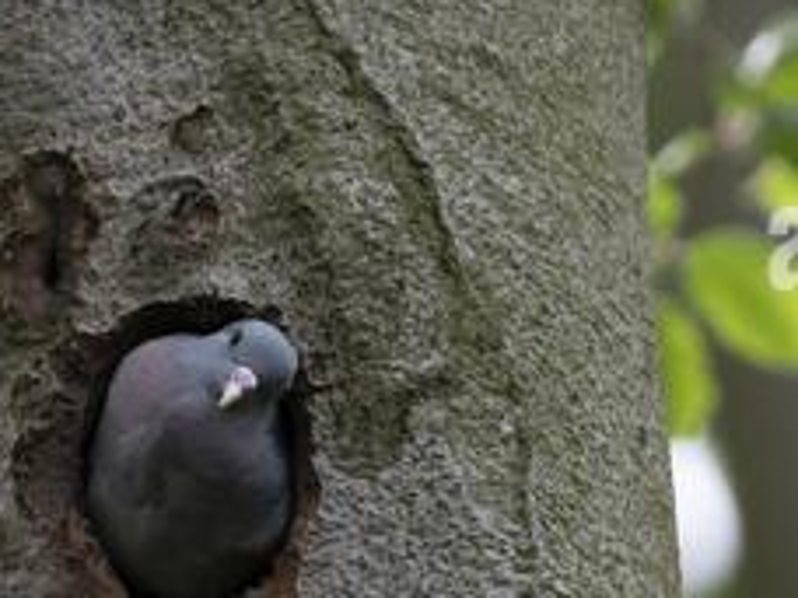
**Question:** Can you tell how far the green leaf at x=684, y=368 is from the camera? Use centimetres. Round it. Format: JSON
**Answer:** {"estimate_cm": 222}

